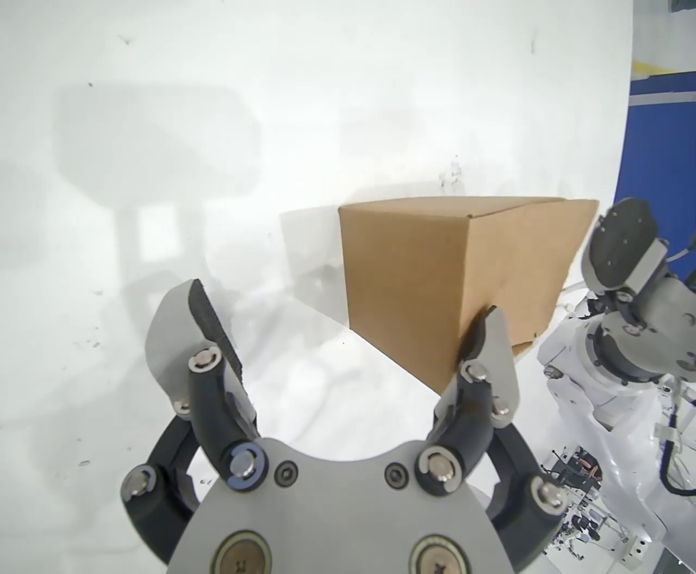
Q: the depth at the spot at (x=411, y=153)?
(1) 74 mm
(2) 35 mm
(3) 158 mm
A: 3
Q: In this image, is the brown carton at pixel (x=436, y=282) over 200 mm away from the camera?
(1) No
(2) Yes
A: 1
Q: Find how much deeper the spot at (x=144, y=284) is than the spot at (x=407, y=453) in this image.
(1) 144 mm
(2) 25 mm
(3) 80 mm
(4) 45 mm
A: 4
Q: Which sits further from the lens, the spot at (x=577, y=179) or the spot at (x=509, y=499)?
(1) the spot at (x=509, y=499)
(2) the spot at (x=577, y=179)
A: 2
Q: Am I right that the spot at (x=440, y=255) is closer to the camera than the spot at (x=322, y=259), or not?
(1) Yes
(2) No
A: 1
